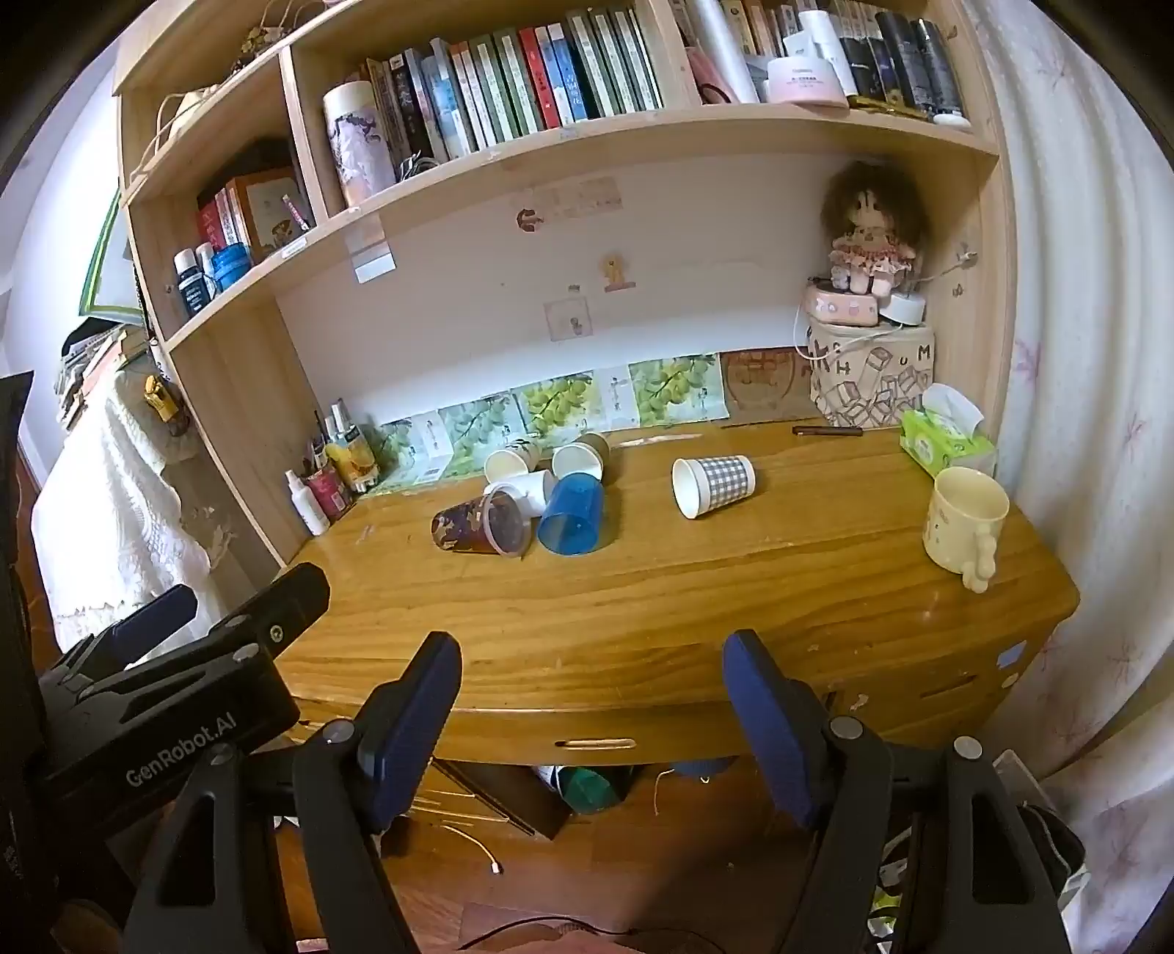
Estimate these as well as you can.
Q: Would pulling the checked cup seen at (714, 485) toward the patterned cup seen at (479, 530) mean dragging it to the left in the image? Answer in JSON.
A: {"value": "yes"}
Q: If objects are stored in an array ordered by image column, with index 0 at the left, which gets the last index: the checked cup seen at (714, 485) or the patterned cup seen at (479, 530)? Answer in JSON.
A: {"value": "the checked cup"}
